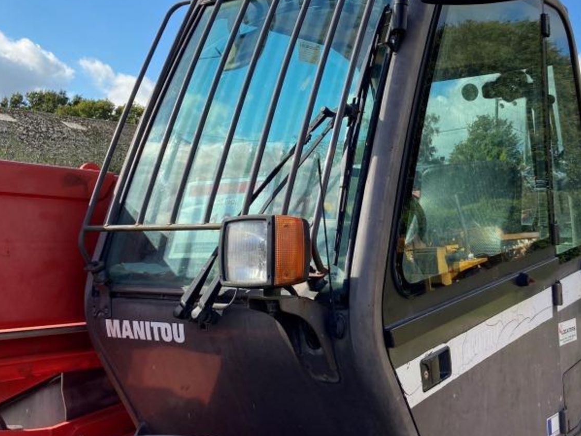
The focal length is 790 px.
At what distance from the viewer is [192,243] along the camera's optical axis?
7.18 feet

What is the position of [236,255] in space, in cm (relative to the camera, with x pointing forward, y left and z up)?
(176, 12, -8)

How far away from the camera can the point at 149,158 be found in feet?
8.20

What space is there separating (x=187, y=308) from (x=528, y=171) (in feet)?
4.20

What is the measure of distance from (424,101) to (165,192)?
83 centimetres

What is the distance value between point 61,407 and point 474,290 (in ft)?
4.55

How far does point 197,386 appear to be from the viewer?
7.29ft

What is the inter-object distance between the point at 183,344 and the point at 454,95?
1.02 meters

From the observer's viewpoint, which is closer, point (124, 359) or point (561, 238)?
point (124, 359)

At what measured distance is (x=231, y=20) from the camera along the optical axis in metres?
2.57

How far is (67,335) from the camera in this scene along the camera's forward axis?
2421 millimetres

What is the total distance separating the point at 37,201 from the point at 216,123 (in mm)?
557

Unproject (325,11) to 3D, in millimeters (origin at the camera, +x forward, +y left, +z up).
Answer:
(2266, -101, 594)

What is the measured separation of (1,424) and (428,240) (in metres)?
1.39

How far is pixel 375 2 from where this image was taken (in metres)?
2.12

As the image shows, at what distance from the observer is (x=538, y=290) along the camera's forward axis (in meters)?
2.57

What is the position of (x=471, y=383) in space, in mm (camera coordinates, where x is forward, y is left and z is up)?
(2216, -507, -462)

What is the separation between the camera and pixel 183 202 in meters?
2.30

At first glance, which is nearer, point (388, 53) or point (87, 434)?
point (388, 53)

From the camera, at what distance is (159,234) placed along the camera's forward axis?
89.5 inches

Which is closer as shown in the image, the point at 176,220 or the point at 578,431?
the point at 176,220
